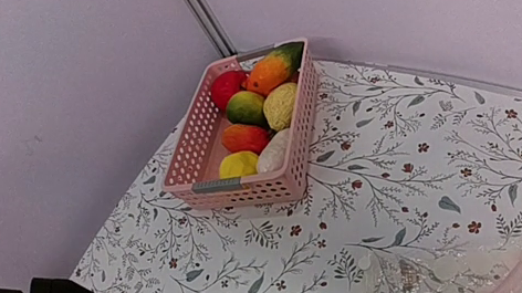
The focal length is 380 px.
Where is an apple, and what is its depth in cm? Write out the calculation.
Location: (231, 82)
Edge pixels: (213, 102), (239, 71)
Apparent size = √((239 - 213)² + (102 - 71)²) = 40 px
True size ≈ 7.5 cm
Distance = focal length · true size / apparent size = 380 · 7.5 / 40 = 71.2 cm
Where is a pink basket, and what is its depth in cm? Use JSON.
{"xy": [189, 168], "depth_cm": 60.1}
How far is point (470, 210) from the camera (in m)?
0.440
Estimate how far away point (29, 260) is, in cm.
60.1
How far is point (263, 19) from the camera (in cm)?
71.0
